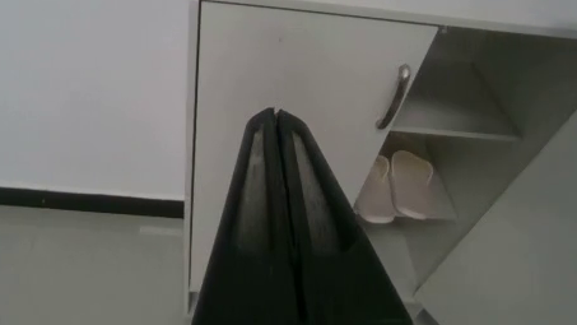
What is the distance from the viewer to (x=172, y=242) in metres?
1.177

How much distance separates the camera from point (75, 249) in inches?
43.47

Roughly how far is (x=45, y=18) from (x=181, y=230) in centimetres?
67.9

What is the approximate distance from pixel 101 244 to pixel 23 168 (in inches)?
11.47

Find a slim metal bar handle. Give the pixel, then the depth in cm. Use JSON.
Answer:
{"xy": [396, 100], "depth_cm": 55.0}

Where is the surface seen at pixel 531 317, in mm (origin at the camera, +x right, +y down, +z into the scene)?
(442, 284, 832)

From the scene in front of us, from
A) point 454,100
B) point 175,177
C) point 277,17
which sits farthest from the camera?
point 175,177

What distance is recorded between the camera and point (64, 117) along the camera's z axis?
927 millimetres

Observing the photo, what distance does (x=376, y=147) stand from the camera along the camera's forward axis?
627 millimetres

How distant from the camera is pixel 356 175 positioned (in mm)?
674

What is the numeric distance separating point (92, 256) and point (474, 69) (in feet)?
3.417

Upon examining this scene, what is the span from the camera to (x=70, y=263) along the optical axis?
1079 mm

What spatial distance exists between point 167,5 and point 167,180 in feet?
1.662

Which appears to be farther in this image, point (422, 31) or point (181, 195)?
point (181, 195)

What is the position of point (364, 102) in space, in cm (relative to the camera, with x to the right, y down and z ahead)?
(9.9, -8.0, 56.4)

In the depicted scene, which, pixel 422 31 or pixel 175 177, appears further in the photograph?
pixel 175 177

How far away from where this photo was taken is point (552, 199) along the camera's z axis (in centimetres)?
71.9

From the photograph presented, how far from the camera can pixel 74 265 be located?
3.532ft
